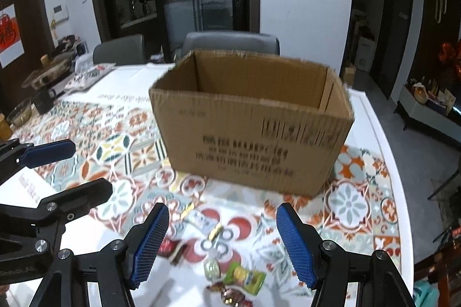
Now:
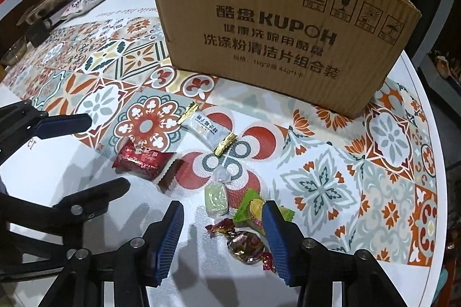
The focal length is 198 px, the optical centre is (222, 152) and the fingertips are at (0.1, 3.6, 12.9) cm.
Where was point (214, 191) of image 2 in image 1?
[209, 263]
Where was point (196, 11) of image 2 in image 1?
[188, 137]
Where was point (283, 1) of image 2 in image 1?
[248, 133]
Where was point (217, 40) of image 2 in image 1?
[205, 157]
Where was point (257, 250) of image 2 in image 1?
[240, 299]
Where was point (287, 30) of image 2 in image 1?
[253, 150]
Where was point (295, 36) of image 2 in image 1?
[259, 154]
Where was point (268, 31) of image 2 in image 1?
[240, 152]
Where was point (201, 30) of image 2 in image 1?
[193, 150]
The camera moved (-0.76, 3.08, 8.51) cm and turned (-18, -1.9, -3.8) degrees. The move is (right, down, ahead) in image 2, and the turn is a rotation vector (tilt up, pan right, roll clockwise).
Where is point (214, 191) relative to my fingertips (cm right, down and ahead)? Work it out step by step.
Match in image 1: (209, 263)
Lens distortion: too large to triangulate
Depth ≈ 15.7 cm
Right of the camera = (x - centre x) × depth / focal length = (214 - 222) × 15.7 / 198 = -0.6 cm
Down from the camera = (y - centre y) × depth / focal length = (191 - 152) × 15.7 / 198 = 3.1 cm
From the fingertips = (right, down, depth) - fingertips = (-0.6, 3.1, 15.7) - (0.1, 3.6, 12.9) = (-0.7, -0.5, 2.8) cm
Would closing now pinch that exact spot? no
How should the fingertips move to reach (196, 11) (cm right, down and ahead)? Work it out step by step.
Match in image 1: (188, 137)
Lens distortion: too large to triangulate
Depth ≈ 14.5 cm
Right of the camera ≈ -2.4 cm
Down from the camera ≈ -12.8 cm
From the fingertips = (right, down, depth) - fingertips = (-2.4, -12.8, 14.5) - (0.1, 3.6, 12.9) = (-2.5, -16.4, 1.6) cm
Would closing now pinch that exact spot? no
